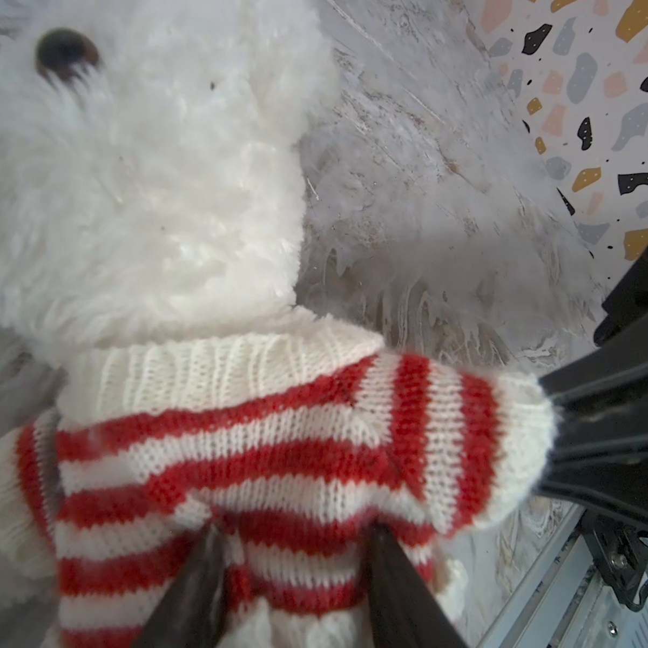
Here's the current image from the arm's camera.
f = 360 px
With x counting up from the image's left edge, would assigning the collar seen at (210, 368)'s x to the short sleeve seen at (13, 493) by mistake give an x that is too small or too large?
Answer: too large
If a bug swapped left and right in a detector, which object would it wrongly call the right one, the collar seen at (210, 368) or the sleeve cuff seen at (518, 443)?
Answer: the collar
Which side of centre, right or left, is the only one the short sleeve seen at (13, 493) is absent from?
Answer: right
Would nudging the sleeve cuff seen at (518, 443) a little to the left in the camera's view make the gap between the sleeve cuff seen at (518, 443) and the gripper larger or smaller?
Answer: smaller
